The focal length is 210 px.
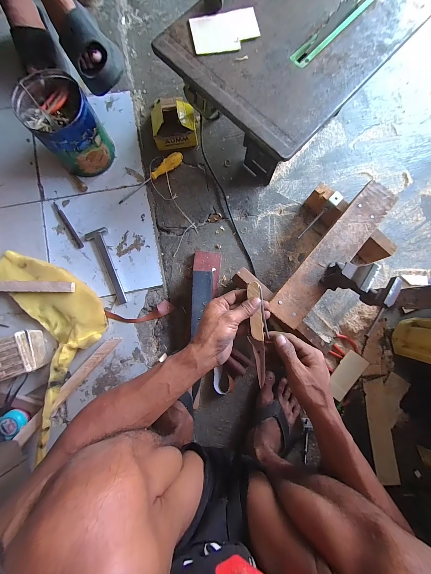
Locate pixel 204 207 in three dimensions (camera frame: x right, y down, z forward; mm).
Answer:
(-32, -228, 611)

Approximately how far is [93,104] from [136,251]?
44.4 cm

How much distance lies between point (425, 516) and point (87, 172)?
4.026 ft

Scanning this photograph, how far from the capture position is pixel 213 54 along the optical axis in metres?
0.386

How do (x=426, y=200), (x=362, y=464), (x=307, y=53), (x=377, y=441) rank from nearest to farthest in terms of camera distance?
(x=362, y=464) → (x=307, y=53) → (x=377, y=441) → (x=426, y=200)

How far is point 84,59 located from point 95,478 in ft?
2.552

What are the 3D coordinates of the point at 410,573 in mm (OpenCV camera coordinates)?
(147, 216, 161)

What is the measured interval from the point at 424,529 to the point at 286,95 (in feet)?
3.305

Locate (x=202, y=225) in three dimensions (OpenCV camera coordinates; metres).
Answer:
(-0.038, -0.176, 0.607)

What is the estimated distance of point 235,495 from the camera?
0.348 m

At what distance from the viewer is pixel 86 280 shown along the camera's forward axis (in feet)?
1.862

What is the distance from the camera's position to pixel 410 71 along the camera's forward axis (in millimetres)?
640

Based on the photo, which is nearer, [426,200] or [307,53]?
[307,53]

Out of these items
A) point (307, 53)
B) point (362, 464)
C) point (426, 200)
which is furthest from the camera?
point (426, 200)

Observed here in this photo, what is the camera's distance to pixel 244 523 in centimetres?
31.0

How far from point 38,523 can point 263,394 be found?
0.467 metres

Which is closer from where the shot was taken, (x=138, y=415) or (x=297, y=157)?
(x=138, y=415)

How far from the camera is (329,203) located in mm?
528

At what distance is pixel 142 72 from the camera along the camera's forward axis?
64.9 cm

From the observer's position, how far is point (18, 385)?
526 millimetres

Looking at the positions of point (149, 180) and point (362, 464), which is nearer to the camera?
point (362, 464)

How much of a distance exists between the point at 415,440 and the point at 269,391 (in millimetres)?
395

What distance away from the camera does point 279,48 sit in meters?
0.383
